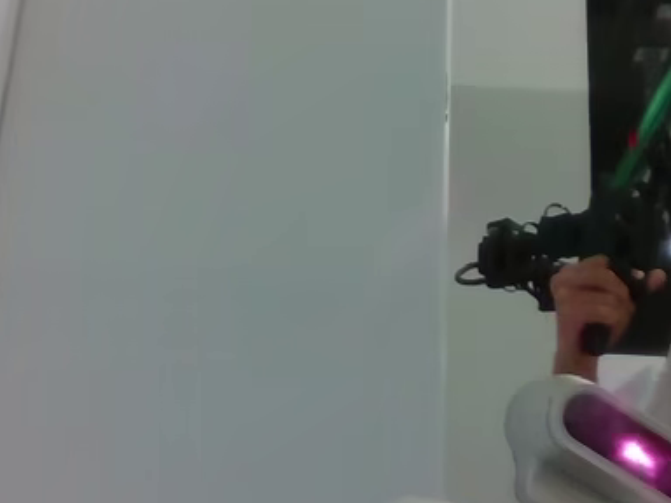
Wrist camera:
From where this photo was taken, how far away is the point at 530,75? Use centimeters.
Around 183.2 centimetres
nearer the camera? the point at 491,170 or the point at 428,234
The point at 428,234
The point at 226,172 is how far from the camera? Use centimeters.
Around 86.2 centimetres
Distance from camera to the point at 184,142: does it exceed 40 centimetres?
Yes
